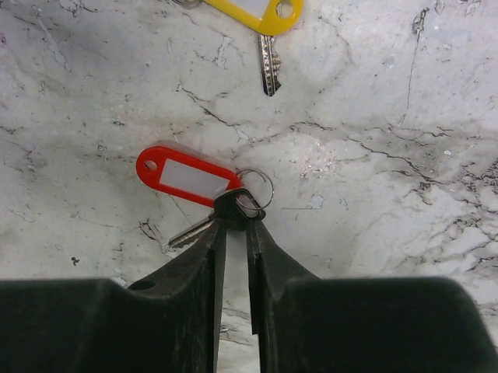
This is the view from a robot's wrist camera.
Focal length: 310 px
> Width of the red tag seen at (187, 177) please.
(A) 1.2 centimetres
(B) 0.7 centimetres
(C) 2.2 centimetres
C
